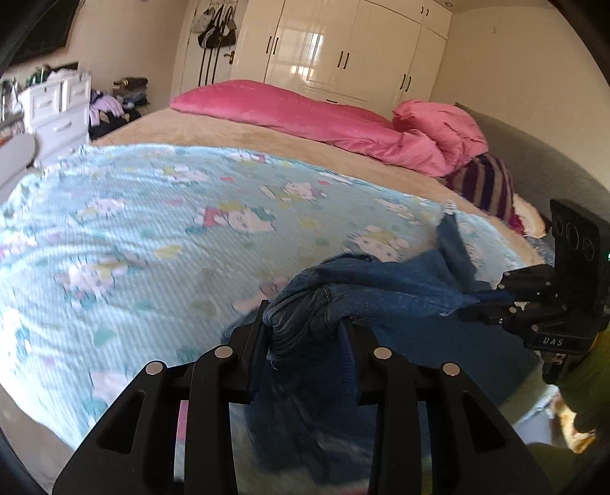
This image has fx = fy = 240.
Quick one: pixel (403, 255) or pixel (262, 411), which is farther out from the camera?
Answer: pixel (403, 255)
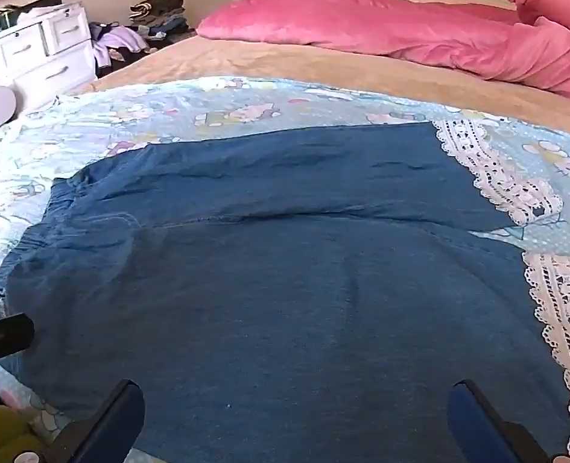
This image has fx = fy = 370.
Quick one: pixel (443, 15) or pixel (56, 408), which is farther out from the camera?
Answer: pixel (443, 15)
